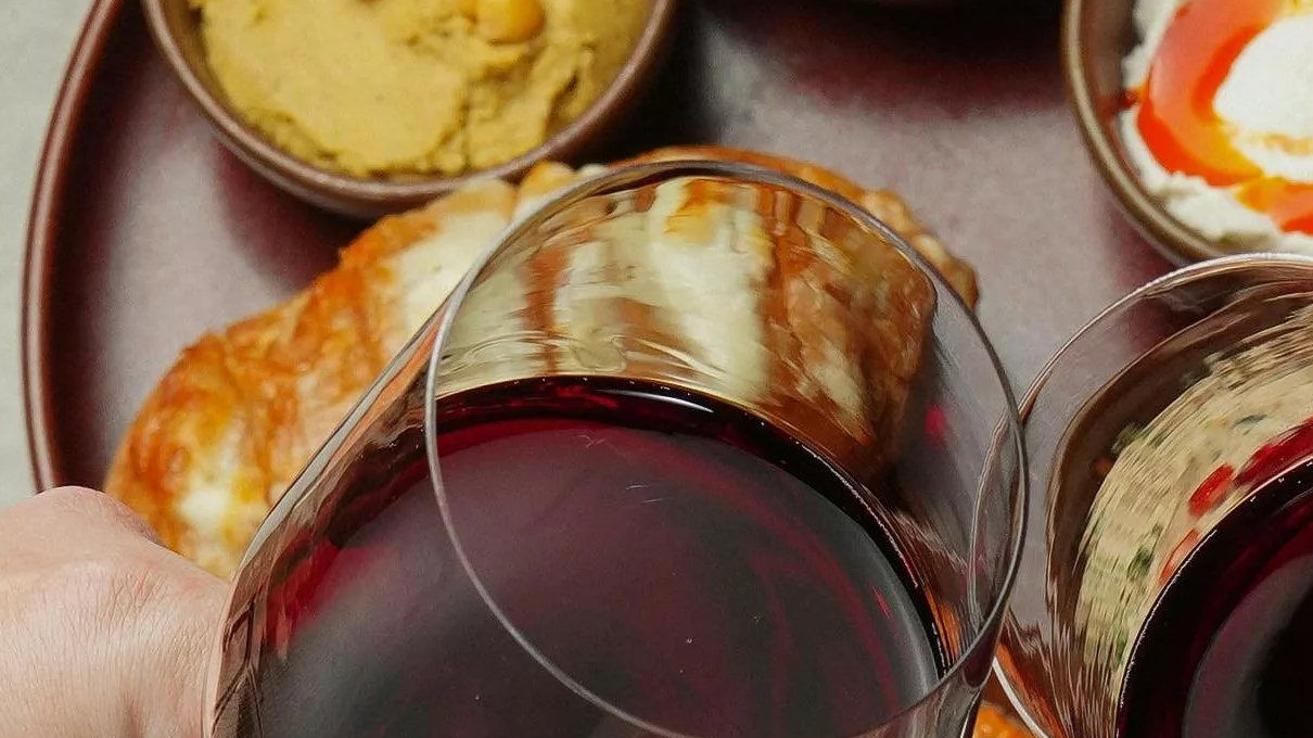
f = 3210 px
How long is the bread crust @ (419, 264), measured along its longest visible side? Use a full sentence.
Physically, the bread crust @ (419, 264) is about 0.165 metres in length.
Where along the depth axis is the bread crust @ (419, 264), counting from the camera? Use a full sentence.
From the viewpoint of this photo, the bread crust @ (419, 264) is 0.627 metres away.
